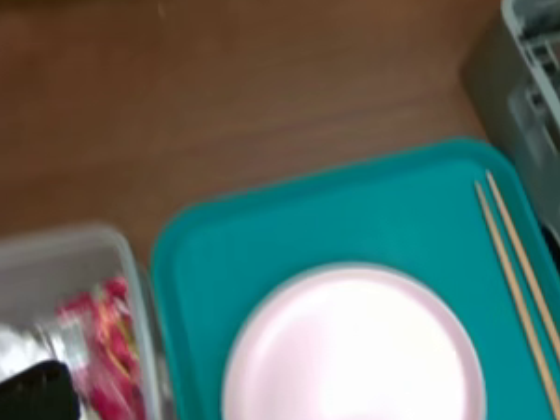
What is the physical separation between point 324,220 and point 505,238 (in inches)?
5.85

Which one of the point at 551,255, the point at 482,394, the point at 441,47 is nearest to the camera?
the point at 482,394

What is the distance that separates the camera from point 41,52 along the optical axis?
1.785 ft

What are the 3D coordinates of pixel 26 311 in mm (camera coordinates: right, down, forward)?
(-178, 72, 465)

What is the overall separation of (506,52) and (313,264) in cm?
22.3

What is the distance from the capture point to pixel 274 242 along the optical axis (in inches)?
19.09

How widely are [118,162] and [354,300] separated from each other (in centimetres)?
22.2

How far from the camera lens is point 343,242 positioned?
1.584 feet

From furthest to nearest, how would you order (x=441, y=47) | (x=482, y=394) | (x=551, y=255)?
1. (x=441, y=47)
2. (x=551, y=255)
3. (x=482, y=394)

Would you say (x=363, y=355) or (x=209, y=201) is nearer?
(x=363, y=355)

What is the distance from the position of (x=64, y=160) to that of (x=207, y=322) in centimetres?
17.8

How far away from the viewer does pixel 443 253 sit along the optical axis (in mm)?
476

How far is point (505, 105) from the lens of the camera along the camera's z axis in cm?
46.5

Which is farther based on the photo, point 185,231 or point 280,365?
point 185,231

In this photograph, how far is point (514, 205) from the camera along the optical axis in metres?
0.476

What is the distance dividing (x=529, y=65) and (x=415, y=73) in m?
0.128

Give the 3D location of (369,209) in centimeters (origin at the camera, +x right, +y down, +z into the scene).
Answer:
(7.4, -0.1, 48.9)

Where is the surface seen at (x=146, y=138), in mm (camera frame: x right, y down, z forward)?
(-108, -60, 518)

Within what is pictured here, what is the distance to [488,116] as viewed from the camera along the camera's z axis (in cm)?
49.6

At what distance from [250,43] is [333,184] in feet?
0.509

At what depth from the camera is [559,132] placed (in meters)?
0.408

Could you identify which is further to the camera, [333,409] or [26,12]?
[26,12]

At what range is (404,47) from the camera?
53.7cm
